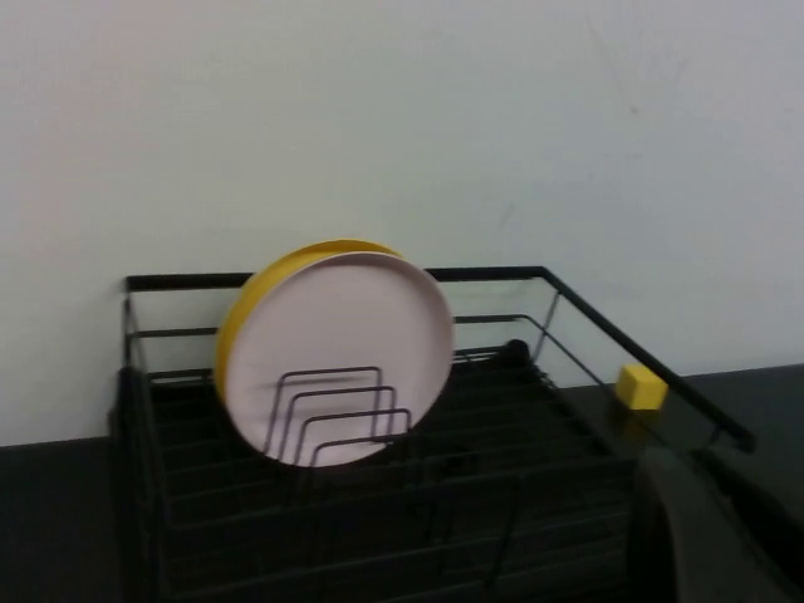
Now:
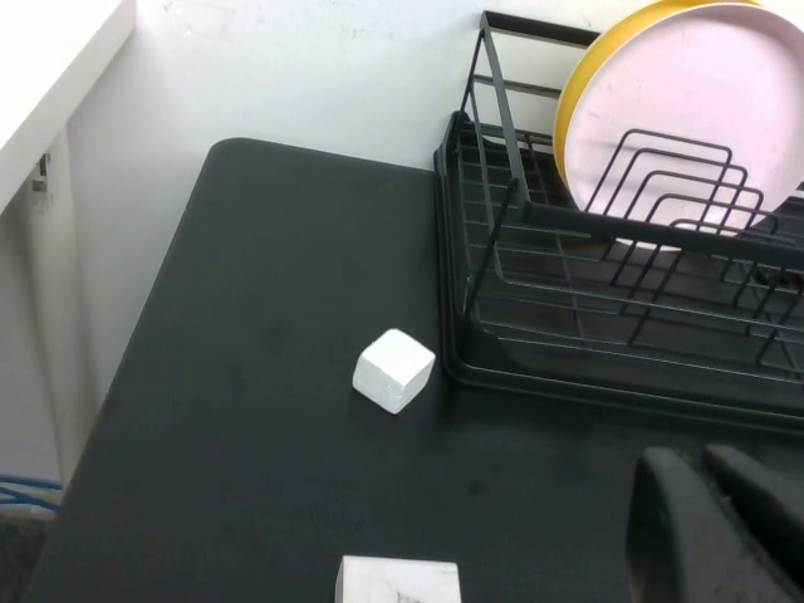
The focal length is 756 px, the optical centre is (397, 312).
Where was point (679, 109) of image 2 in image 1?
[327, 343]
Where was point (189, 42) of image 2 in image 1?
out of view
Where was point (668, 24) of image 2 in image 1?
[301, 276]
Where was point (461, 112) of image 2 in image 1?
[128, 368]
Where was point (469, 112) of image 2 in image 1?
[136, 365]
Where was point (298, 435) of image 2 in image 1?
out of view
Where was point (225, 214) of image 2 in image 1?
out of view
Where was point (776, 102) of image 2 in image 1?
[408, 320]
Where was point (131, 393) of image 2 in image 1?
out of view
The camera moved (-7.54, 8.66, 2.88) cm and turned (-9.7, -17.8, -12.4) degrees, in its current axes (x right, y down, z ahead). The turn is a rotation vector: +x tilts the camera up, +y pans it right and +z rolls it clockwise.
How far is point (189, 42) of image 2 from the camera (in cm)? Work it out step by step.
In image 1: out of view, so can't triangulate
Estimated depth: about 67.2 cm
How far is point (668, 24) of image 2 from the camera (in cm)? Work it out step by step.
In image 1: (301, 276)
Lens distortion: small
Without the rotation = (301, 276) rotated by (9.7, 17.8, 12.4) degrees = (562, 150)
Parallax in y = 150 - 24 = 126 px
Pixels from centre = 150 - 312 = -162 px
Depth = (focal length * move down - pixels from centre * move ahead) / parallax = (756 * 8.66 - (-162) * 2.88) / 126 = (6546.96 - (-466.56)) / 126 = 7013.52 / 126 = 55.7 cm
